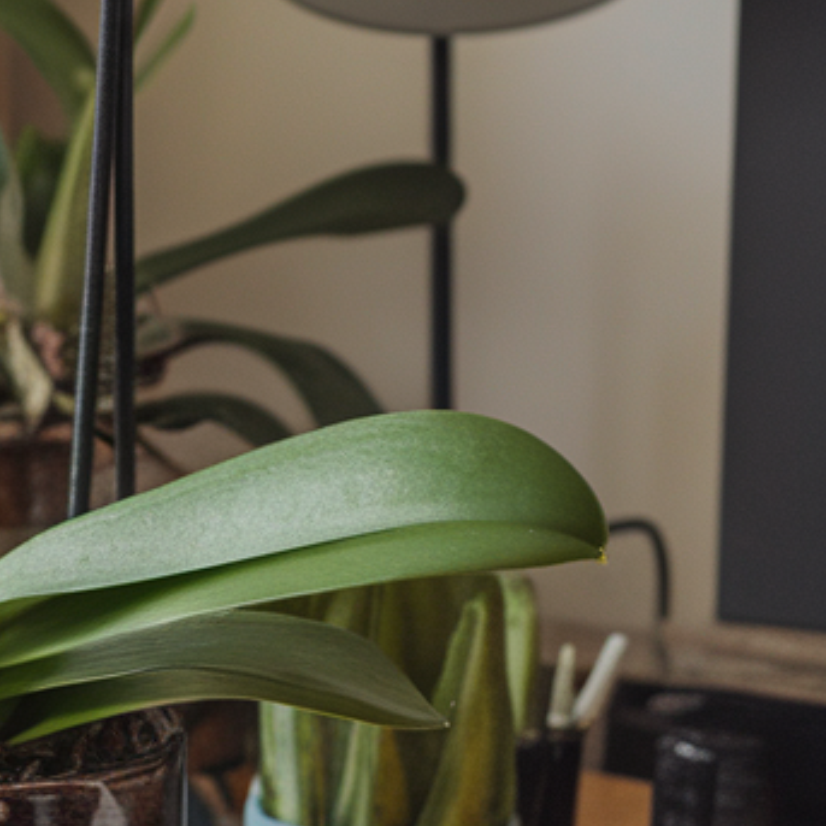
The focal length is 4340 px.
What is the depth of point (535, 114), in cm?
179.4
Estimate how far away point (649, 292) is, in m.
1.76
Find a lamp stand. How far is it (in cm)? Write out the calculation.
Location: (441, 237)
Opposite edges: (439, 39), (441, 408)
Apparent span = √((441 - 439)² + (408 - 39)²) = 369 px
Actual span ≈ 14.8 cm
Distance from the camera = focal length · actual span / apparent span = 4340 · 14.8 / 369 = 174.1 cm
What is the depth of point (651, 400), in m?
1.76
